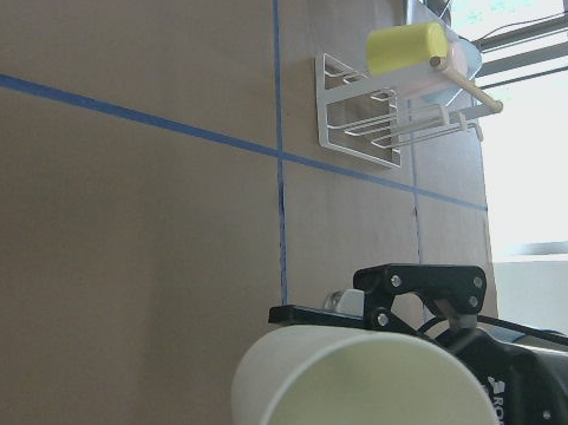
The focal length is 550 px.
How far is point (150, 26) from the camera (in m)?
0.55
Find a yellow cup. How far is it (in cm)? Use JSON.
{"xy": [405, 45], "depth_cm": 69.3}
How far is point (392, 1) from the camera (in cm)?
101.0
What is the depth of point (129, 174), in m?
0.50
